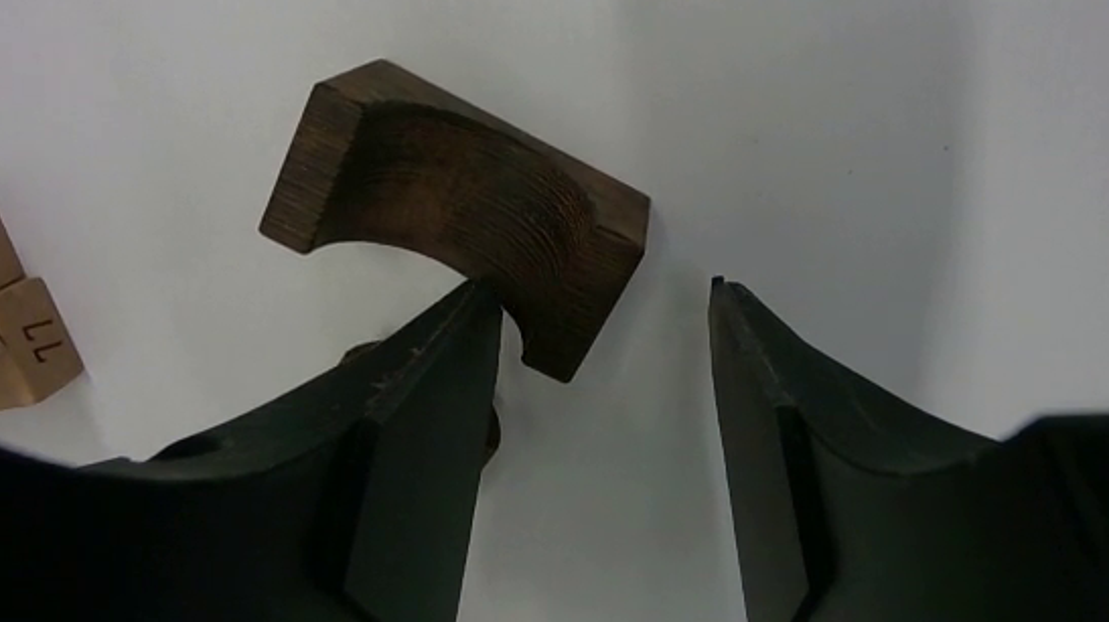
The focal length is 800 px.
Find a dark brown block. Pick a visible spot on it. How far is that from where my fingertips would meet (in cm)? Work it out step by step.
Where the fingertips would meet: at (600, 304), depth ≈ 14.9 cm
Dark brown block: at (396, 163), depth ≈ 14.0 cm
Forward = object depth − fingertip depth = 14.0 − 14.9 = -0.9 cm
Right of the fingertips ≈ -3.6 cm
Down from the fingertips ≈ -2.6 cm
Total distance = √(forward² + right² + down²) = √((-0.9)² + (-3.6)² + (-2.6)²) = 4.5 cm
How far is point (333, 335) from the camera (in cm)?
17.1
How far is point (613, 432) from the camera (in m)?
0.174
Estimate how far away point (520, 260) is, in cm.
14.3
